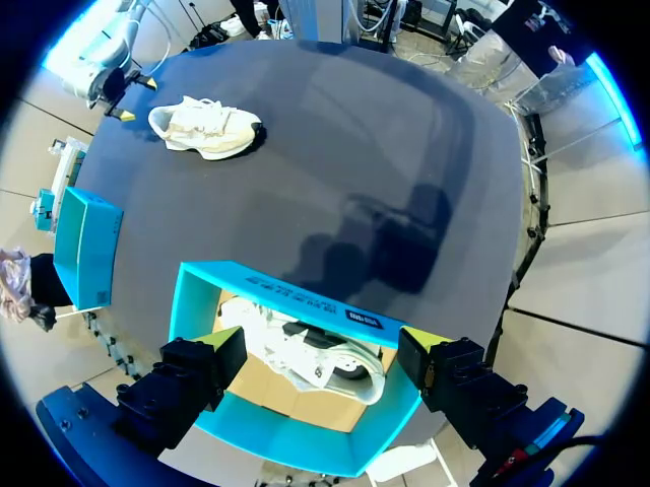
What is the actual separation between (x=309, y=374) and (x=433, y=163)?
440 millimetres

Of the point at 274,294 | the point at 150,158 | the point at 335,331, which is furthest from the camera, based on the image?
the point at 150,158

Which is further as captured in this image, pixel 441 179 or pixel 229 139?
pixel 441 179

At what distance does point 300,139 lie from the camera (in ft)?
1.272

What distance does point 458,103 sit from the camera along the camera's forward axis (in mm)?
376

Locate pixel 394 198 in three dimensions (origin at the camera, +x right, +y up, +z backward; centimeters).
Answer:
(13.1, 9.2, -37.5)

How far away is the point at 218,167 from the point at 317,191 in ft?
0.723

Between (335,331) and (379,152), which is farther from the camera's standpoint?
(379,152)

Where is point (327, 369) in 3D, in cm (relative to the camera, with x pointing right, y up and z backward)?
(0.6, -16.5, -25.8)

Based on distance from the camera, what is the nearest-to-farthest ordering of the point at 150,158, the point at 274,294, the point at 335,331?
the point at 335,331 → the point at 274,294 → the point at 150,158

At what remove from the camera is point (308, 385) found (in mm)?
259

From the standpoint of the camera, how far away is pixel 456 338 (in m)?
0.357

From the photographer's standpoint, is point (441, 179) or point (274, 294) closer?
point (274, 294)

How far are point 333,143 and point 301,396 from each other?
51.0cm

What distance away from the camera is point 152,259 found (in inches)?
15.53

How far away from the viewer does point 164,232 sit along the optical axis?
39.5 centimetres

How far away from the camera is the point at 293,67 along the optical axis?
0.398m

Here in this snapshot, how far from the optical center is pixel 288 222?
15.02 inches

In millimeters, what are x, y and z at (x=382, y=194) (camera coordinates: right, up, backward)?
(108, 99, -376)

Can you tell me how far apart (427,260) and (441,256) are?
3.3cm

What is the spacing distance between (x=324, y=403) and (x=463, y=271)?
1.275 feet

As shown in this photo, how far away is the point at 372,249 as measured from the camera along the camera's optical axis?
1.224 feet

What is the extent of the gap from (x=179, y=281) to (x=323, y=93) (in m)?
0.462
